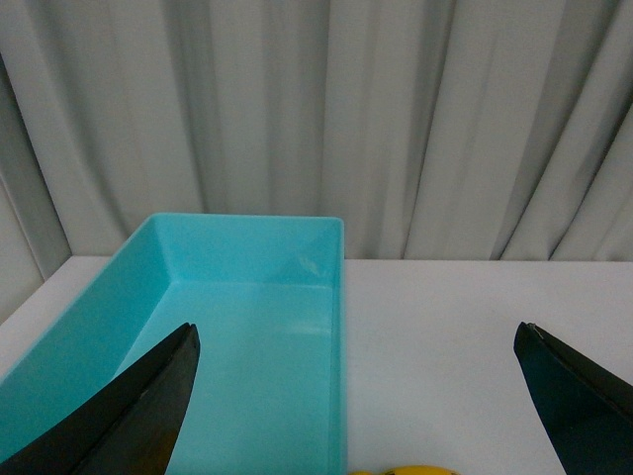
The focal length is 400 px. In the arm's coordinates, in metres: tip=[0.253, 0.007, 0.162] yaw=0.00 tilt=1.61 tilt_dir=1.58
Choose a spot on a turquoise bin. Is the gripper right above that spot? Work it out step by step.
Turquoise bin: pixel (242, 297)
Spot straight below the gripper: below the image
Gap right in the image ~ -0.097 m
Gap up in the image ~ 0.333 m
Image right, in the arm's axes = (cos(yaw), sin(yaw)) = (cos(0.00), sin(0.00)) = (1.000, 0.000)
Image up, in the arm's axes = (-sin(yaw), cos(yaw)) = (0.000, 1.000)
Move = gap right * image right + gap up * image up = -0.097 * (1.000, 0.000) + 0.333 * (0.000, 1.000) = (-0.097, 0.333) m
New position = tip + move = (0.253, 0.007) + (-0.097, 0.333) = (0.156, 0.340) m
Length of the move = sqrt((-0.097)**2 + 0.333**2) = 0.347 m
Lined up (within 0.02 m)? 0.347 >= 0.02, so no
